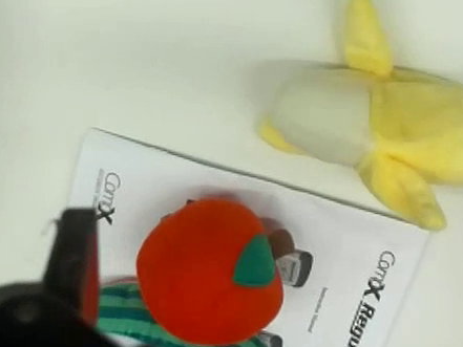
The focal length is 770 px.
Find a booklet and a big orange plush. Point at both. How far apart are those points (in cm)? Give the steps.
Booklet: pixel (348, 268), depth: about 47.5 cm
Big orange plush: pixel (208, 279), depth: about 40.4 cm
Difference in the image plane: about 9.2 cm
Depth difference = 47.5 - 40.4 = 7.1 cm
Straight-line distance = sqrt(difference in the image plane^2 + depth difference^2) = sqrt(9.2^2 + 7.1^2) = 11.6 cm
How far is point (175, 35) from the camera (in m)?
0.452
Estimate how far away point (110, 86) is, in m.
0.472
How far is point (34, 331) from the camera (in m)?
0.111
